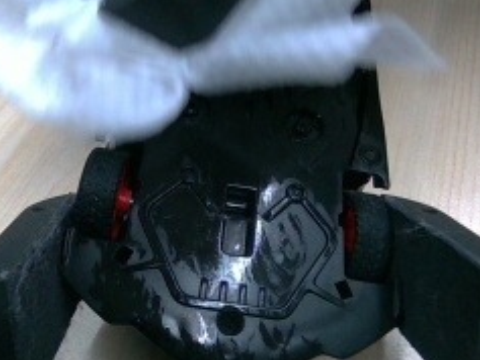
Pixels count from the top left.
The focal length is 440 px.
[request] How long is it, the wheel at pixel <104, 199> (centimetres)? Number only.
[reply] 1.7
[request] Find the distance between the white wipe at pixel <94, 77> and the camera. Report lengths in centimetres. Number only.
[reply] 8.9
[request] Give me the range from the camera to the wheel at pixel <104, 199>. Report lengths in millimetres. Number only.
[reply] 84
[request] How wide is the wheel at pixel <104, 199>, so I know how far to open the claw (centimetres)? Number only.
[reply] 1.0
